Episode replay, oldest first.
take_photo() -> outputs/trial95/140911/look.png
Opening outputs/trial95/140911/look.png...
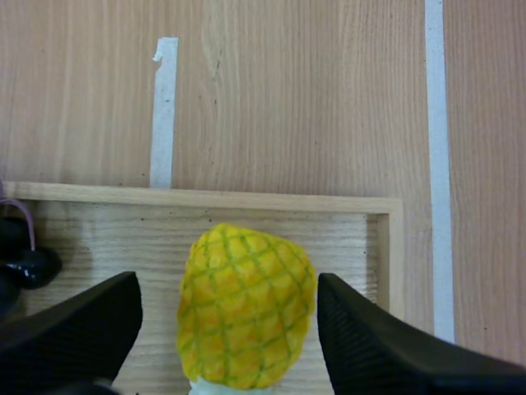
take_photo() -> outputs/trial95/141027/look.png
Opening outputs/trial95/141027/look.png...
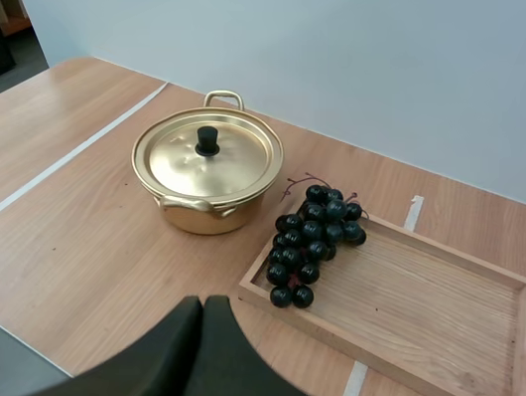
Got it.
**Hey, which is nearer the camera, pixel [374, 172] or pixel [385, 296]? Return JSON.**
{"answer": "pixel [385, 296]"}

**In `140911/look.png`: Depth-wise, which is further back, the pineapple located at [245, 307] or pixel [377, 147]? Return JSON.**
{"answer": "pixel [377, 147]"}

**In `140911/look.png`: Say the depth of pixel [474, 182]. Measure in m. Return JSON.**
{"answer_m": 0.189}

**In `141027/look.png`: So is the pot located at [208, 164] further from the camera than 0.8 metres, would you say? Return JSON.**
{"answer": false}

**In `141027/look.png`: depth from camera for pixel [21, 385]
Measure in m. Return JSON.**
{"answer_m": 0.958}

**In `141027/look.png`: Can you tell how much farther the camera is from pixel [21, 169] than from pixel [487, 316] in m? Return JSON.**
{"answer_m": 0.119}

